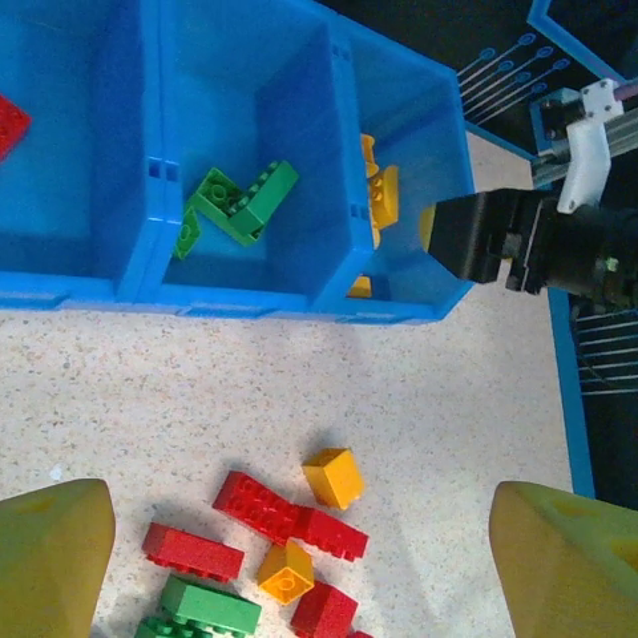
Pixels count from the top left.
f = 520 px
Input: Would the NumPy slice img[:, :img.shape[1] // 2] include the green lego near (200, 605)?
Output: yes
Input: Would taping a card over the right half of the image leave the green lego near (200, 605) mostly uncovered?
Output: yes
